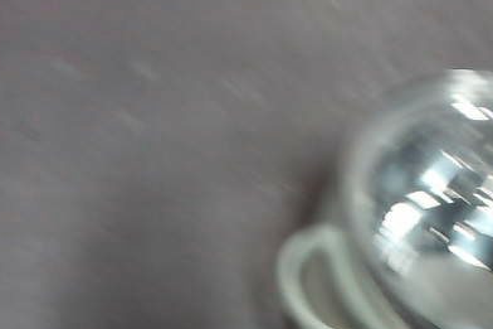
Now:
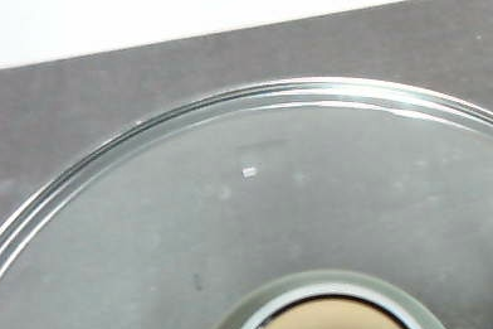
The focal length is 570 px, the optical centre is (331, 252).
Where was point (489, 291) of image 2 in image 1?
[290, 172]
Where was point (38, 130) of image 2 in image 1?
out of view
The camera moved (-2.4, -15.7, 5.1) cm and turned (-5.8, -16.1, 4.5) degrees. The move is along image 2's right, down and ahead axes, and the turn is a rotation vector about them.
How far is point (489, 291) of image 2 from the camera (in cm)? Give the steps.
Match in image 1: (290, 172)
Lens distortion: small
Without the rotation = (290, 172) rotated by (5.8, 16.1, -4.5) degrees = (444, 107)
Disparity in y = 107 - 291 = -184 px
Pixels from centre = 107 - 252 = -145 px
Depth = (focal length · move down - pixels from centre · move ahead) / disparity = (570 · (-15.7) - (-145) · 5.1) / (-184) = (-8949 - (-739.5)) / (-184) = -8209.5 / (-184) = 44.6 cm
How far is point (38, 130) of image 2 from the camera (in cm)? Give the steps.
Match in image 1: out of view, so can't triangulate
Depth ≈ 54.6 cm
